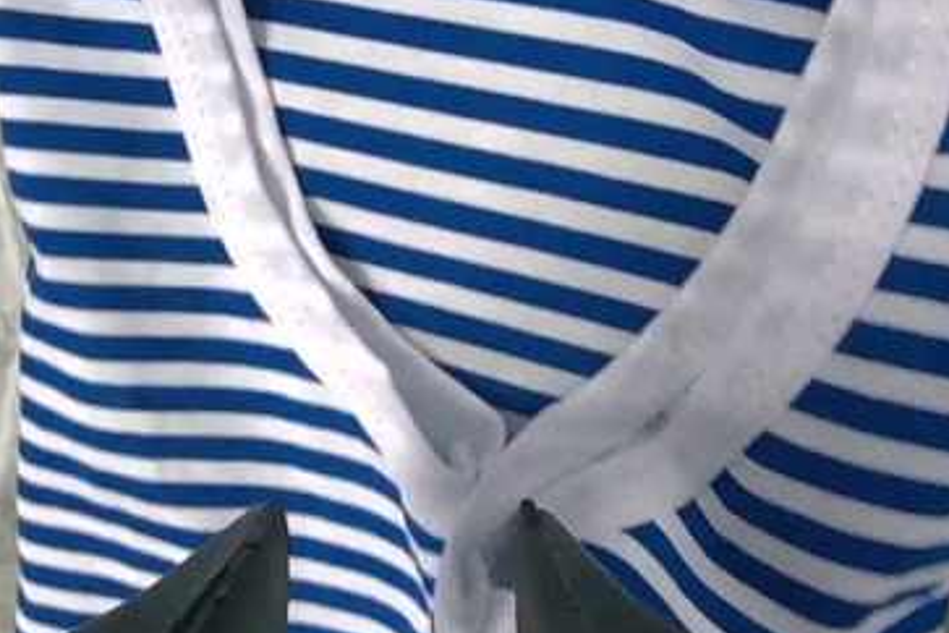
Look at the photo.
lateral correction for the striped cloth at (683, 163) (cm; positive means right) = +4.4
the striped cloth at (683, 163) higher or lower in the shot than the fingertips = higher
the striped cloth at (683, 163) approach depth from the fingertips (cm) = 4.9
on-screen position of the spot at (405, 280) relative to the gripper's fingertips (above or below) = above
